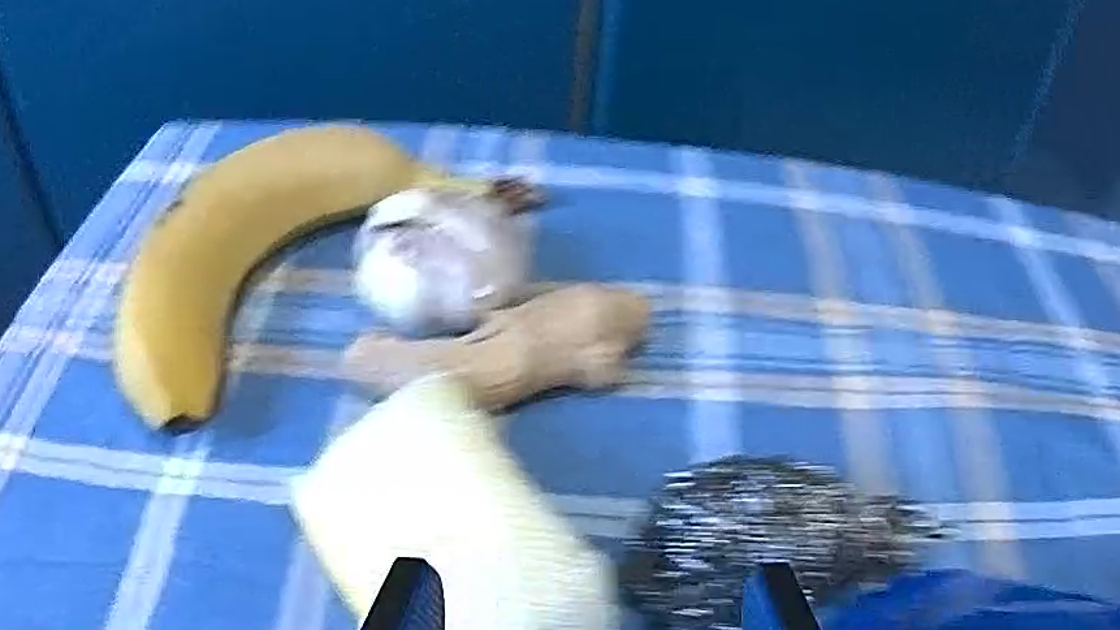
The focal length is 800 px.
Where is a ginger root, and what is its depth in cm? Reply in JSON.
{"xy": [540, 346], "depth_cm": 22.8}
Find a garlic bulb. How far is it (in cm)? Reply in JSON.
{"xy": [431, 262], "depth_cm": 23.4}
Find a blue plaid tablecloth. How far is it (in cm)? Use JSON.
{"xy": [878, 315], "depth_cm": 27.7}
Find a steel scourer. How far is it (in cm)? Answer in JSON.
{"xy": [775, 538], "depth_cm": 16.8}
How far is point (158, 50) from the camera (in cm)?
39.3
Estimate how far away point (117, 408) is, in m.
0.220
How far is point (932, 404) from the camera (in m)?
0.249
